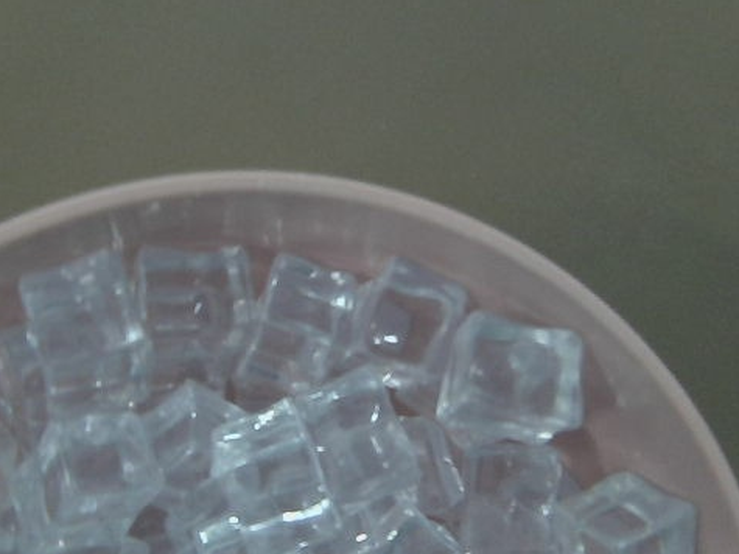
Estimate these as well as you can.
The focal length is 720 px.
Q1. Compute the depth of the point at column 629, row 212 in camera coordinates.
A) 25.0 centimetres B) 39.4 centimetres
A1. A

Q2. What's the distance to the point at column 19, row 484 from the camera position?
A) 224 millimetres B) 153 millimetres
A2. B

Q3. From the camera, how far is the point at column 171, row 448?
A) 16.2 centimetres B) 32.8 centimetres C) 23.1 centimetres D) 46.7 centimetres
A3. A

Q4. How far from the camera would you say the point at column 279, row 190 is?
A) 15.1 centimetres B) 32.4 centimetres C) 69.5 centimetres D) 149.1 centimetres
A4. A

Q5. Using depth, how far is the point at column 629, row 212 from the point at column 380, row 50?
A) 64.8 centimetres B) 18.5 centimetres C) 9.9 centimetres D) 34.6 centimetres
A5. C

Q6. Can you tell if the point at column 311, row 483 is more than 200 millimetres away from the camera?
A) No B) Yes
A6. A

